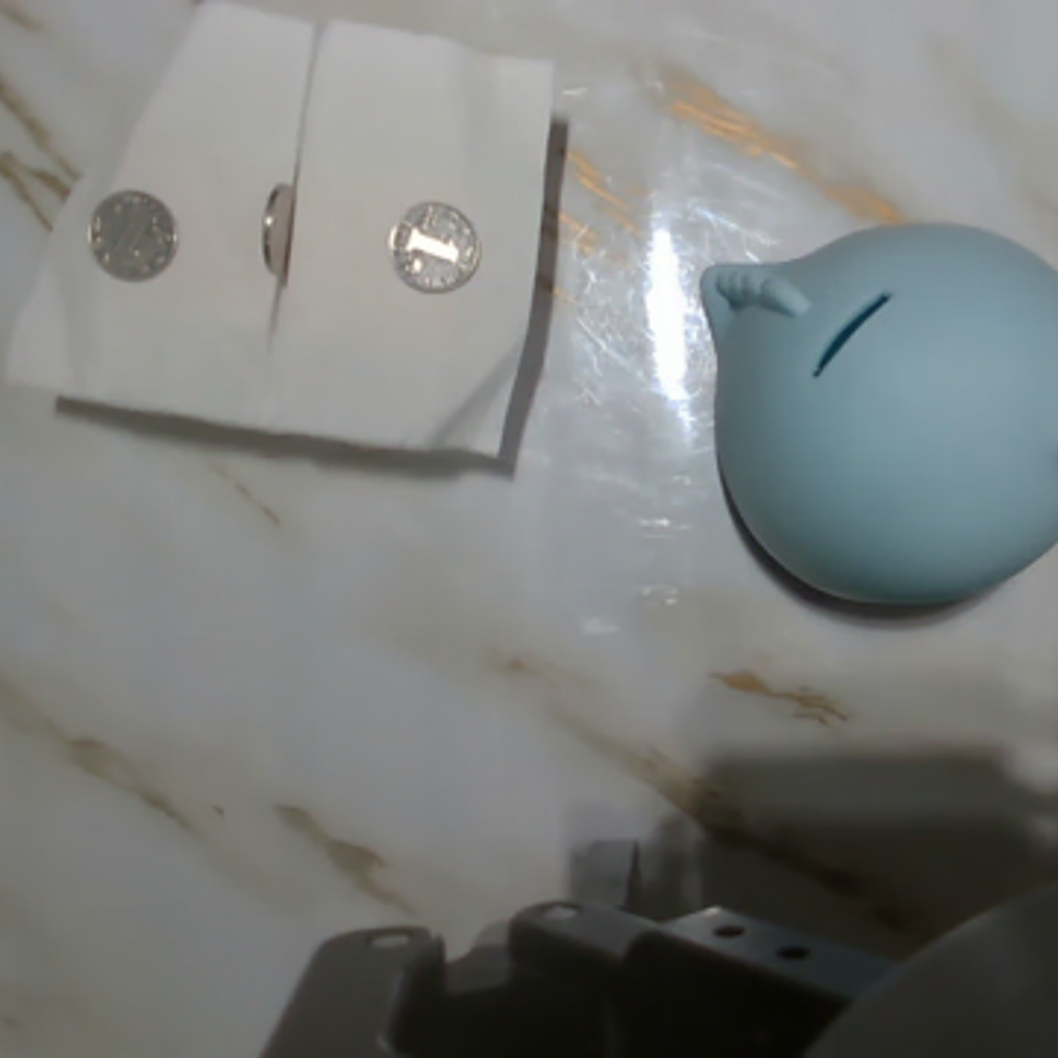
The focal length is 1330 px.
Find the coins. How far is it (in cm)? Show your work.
Position in the image: (436, 248)
Opposite edges: (389, 248), (480, 248)
Span in the image = 480 − 389 = 91 px
Real span ≈ 2.5 cm
Depth = focal length × real span ÷ span in the image = 1330 × 2.5 ÷ 91 = 36.5 cm
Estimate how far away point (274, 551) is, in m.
0.427
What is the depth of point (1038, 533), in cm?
33.1
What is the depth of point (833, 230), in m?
0.424
